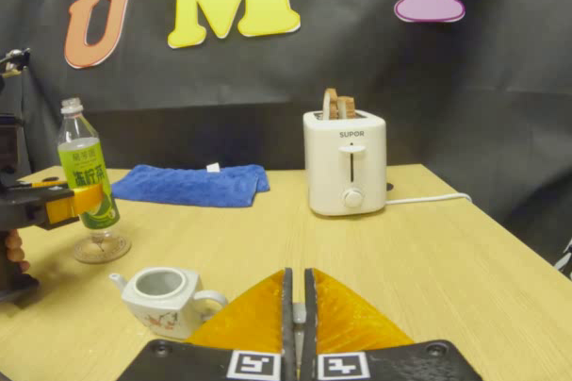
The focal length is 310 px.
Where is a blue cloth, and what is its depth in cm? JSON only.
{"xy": [169, 186], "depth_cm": 61.7}
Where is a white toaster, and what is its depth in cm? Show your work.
Pixel: (344, 141)
Edges: (305, 164), (385, 162)
Apparent span = sqrt((385 - 305)**2 + (164 - 162)**2) = 80 px
True span ~ 12.6 cm
Distance = focal length * true span / apparent span = 310 * 12.6 / 80 = 48.8 cm
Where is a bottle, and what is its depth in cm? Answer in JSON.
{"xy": [80, 153], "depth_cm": 31.2}
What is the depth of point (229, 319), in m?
0.097
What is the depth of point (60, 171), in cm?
82.1
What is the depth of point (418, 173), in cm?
68.3
